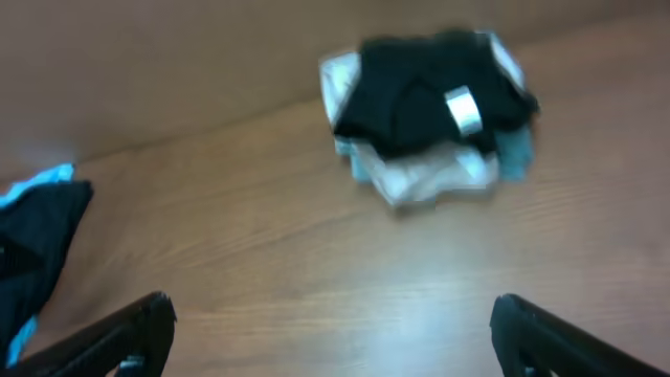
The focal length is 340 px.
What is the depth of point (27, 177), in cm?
82.4
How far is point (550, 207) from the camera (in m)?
0.450
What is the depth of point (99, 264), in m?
0.634
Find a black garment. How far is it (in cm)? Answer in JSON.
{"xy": [396, 115], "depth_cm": 41.0}
